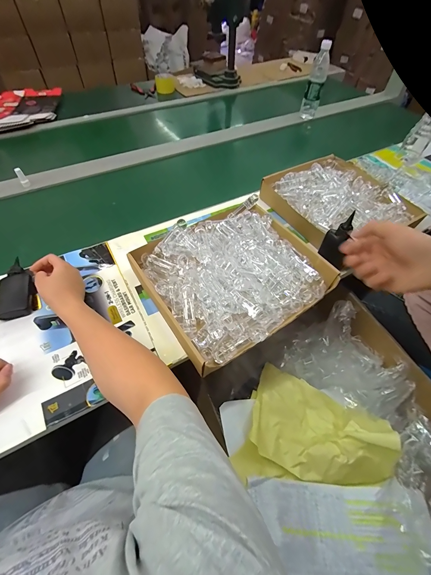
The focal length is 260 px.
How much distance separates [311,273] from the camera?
0.493 m

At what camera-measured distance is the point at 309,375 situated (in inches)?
23.67

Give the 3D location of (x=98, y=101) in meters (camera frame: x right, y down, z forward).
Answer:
(-0.502, -0.799, 1.105)

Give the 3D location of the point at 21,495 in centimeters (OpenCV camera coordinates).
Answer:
(-32.0, 34.3, 42.6)

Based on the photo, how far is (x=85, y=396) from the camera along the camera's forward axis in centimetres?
40.0

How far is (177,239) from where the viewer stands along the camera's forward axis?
0.497 meters

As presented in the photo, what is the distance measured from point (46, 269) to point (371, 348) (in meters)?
0.735

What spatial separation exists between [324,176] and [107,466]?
0.814 meters

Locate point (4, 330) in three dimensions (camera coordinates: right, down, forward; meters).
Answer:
(-0.377, 0.076, 0.460)

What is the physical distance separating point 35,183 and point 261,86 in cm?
114.6

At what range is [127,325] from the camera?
47.7 cm

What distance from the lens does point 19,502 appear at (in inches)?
16.51

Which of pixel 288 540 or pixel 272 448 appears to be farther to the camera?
pixel 272 448

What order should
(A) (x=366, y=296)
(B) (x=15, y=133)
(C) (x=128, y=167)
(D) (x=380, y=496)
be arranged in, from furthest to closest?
(B) (x=15, y=133)
(C) (x=128, y=167)
(A) (x=366, y=296)
(D) (x=380, y=496)

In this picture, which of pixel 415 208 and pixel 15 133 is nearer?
pixel 415 208

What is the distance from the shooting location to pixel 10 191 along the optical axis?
72.0 cm

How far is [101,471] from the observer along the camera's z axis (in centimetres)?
45.4

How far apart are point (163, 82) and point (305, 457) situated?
1.509 m

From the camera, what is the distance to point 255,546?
0.157 m

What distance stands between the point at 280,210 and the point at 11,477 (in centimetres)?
79.0

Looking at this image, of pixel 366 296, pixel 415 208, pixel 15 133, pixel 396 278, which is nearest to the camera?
pixel 396 278

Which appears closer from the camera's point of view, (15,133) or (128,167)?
(128,167)

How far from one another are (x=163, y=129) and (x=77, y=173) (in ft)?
2.115
